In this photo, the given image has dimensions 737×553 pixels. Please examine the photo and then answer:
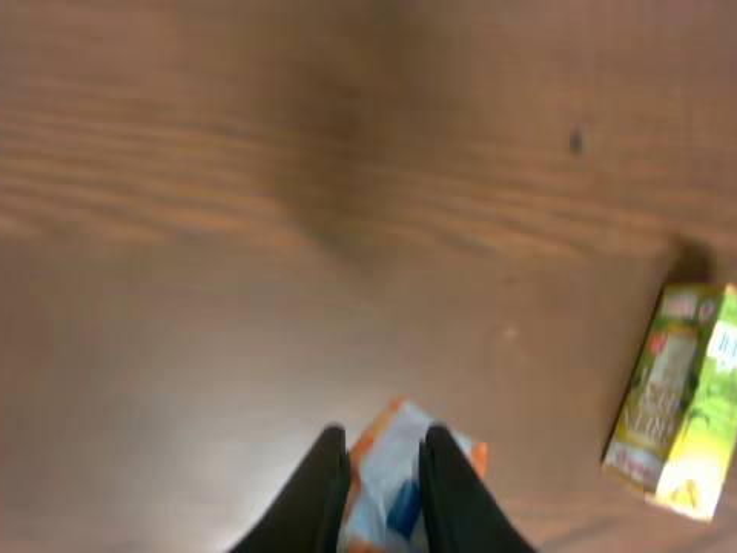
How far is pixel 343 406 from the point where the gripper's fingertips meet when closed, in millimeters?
228

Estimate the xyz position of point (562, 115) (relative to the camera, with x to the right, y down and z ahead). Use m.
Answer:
(0.133, -0.110, 0.339)

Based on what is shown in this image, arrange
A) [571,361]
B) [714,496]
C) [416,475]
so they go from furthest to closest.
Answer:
[571,361] → [714,496] → [416,475]

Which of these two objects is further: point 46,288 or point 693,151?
point 693,151

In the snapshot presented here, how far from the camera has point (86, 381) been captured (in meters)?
0.301

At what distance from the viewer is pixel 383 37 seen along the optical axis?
32.7cm

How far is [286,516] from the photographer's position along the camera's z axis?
0.204 ft

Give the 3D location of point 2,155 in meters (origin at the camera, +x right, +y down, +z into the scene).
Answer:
(-0.219, -0.072, 0.300)

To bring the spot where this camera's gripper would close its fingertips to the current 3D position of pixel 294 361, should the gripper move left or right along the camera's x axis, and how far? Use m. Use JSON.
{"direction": "left", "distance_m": 0.047}

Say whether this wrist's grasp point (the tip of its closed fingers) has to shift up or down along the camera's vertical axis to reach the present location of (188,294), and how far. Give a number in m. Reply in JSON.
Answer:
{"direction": "up", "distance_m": 0.023}

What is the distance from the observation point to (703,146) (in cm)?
35.1

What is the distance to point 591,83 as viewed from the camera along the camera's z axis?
34.2cm

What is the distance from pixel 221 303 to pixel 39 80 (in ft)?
0.570

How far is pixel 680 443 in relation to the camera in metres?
0.280

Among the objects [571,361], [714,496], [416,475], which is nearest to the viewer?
[416,475]

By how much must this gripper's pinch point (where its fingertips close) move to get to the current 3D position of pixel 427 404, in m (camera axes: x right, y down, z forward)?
(0.038, 0.049, 0.228)

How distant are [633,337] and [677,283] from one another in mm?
51

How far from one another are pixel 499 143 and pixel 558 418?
0.189 m

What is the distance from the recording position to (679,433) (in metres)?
0.281

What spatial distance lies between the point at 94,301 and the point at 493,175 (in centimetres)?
26.5

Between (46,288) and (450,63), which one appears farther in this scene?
(450,63)

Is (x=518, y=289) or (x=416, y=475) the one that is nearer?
(x=416, y=475)

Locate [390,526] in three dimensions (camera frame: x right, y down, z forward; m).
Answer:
(0.003, 0.039, 0.077)

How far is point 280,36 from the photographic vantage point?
31.9cm

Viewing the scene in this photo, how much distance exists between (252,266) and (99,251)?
9.2 cm

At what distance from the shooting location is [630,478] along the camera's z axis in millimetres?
303

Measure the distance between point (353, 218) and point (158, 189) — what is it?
12.2 cm
